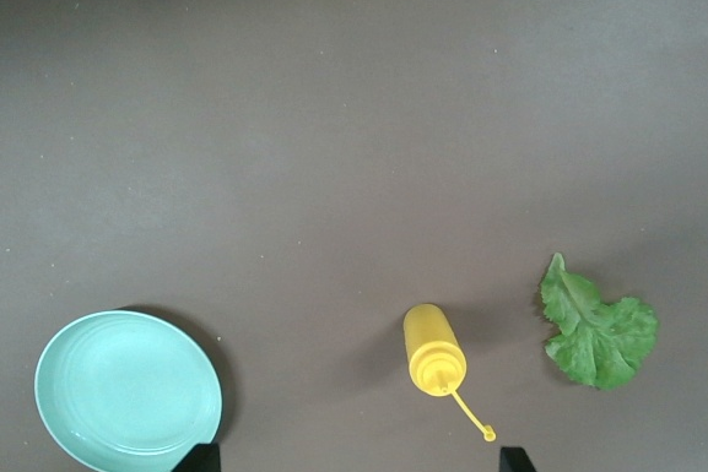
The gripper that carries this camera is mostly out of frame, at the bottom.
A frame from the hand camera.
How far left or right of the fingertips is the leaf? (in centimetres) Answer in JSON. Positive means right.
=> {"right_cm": 24.7}
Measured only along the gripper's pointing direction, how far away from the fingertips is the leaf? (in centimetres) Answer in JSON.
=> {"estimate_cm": 36.5}
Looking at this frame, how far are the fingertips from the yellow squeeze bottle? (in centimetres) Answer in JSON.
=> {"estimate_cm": 22.3}
